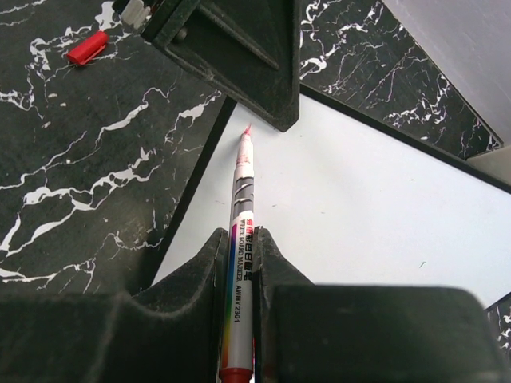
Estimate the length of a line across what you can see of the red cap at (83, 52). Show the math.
Real span ≈ 4.3 cm
Edges: (71, 62), (107, 34)
Span in pixels = sqrt((107 - 71)^2 + (62 - 34)^2) = 46 px
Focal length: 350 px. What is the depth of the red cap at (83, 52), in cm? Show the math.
Distance from the camera = focal length * real span / span in pixels = 350 * 4.3 / 46 = 32.7 cm
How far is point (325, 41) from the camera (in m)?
0.450
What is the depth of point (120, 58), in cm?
33.7
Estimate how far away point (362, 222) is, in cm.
23.5
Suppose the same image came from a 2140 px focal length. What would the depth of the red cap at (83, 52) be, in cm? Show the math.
Distance from the camera = focal length * real span / span in pixels = 2140 * 4.3 / 46 = 200.0 cm
